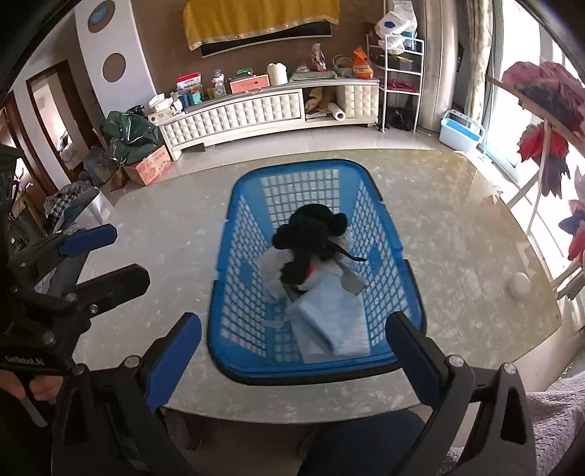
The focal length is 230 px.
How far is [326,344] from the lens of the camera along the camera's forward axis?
8.89 inches

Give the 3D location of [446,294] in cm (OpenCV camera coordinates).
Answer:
(24.2, 7.2, 29.1)

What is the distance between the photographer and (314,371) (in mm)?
141

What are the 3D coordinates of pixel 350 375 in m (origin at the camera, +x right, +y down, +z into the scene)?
(0.040, 0.090, 0.138)

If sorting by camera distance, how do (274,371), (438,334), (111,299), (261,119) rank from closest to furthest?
(111,299) → (274,371) → (438,334) → (261,119)

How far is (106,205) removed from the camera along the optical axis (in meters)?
0.82

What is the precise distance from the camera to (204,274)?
373 millimetres

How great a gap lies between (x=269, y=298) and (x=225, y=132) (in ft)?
5.29

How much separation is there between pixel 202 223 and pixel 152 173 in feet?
4.70

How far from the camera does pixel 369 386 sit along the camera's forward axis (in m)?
0.23

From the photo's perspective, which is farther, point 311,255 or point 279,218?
point 279,218

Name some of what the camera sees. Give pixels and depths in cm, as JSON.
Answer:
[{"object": "bench", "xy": [457, 227], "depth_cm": 36.6}]

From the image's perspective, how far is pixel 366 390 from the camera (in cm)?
23.2

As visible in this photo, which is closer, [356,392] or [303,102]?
[356,392]

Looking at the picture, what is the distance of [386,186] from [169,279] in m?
0.49

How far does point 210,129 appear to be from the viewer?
1.46 meters

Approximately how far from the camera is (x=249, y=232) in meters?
0.31

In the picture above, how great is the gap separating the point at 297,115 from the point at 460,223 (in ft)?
4.87
